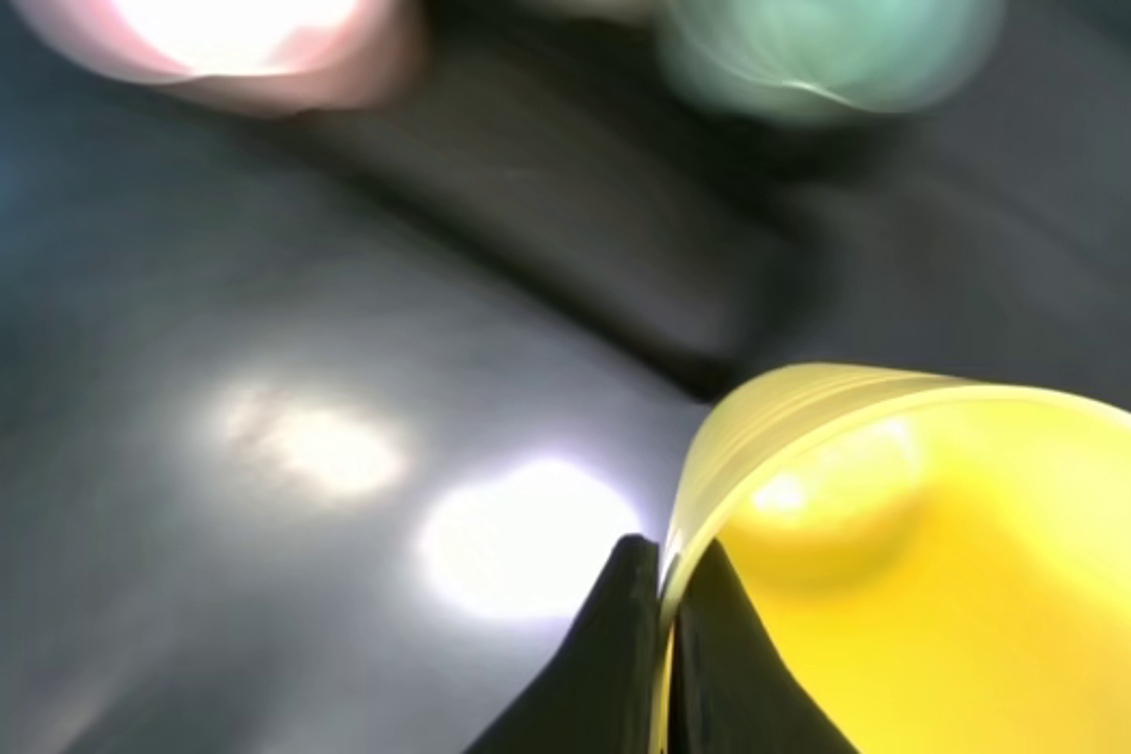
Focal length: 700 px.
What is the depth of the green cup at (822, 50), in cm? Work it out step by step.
Real span ~ 14.9 cm
Opposite edges: (659, 50), (989, 50)
Span in pixels = 989 - 659 = 330 px
Distance from the camera = focal length * real span / span in pixels = 700 * 14.9 / 330 = 31.6 cm
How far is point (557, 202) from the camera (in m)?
0.29
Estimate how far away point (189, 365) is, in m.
0.28
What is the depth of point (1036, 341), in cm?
32.6
